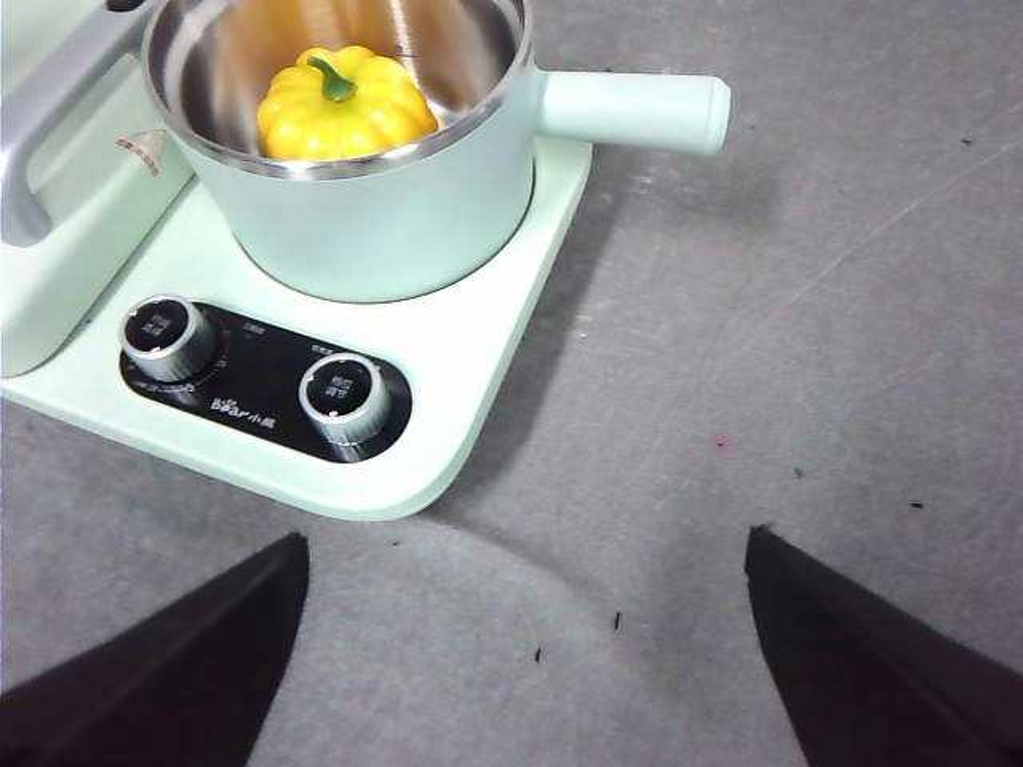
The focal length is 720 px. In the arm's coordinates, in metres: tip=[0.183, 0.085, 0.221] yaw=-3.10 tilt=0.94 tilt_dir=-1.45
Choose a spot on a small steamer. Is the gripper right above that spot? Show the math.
Small steamer: pixel (386, 190)
Going straight down, the gripper lands at: (571, 720)
Error right in the picture ~ -0.061 m
Error up in the picture ~ 0.164 m
Picture right, in the arm's axes = (cos(yaw), sin(yaw)) = (cos(-3.10), sin(-3.10)) = (-0.999, -0.042)
Picture up, in the arm's axes = (-sin(yaw), cos(yaw)) = (0.042, -0.999)
Move = error right * picture right + error up * picture up = -0.061 * (-0.999, -0.042) + 0.164 * (0.042, -0.999) = (0.068, -0.161) m
New position = tip + move = (0.183, 0.085) + (0.068, -0.161) = (0.251, -0.076) m
Length of the move = sqrt(0.068**2 + (-0.161)**2) = 0.175 m
Lined up (within 0.02 m)? 0.175 >= 0.02, so no
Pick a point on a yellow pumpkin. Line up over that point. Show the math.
Yellow pumpkin: pixel (347, 104)
Going straight down, the gripper lands at: (571, 720)
Error right in the picture ~ -0.089 m
Error up in the picture ~ 0.233 m
Picture right, in the arm's axes = (cos(yaw), sin(yaw)) = (cos(-3.10), sin(-3.10)) = (-0.999, -0.042)
Picture up, in the arm's axes = (-sin(yaw), cos(yaw)) = (0.042, -0.999)
Move = error right * picture right + error up * picture up = -0.089 * (-0.999, -0.042) + 0.233 * (0.042, -0.999) = (0.099, -0.229) m
New position = tip + move = (0.183, 0.085) + (0.099, -0.229) = (0.282, -0.144) m
Length of the move = sqrt(0.099**2 + (-0.229)**2) = 0.249 m
Lined up before moving (within 0.02 m)? 0.249 >= 0.02, so no
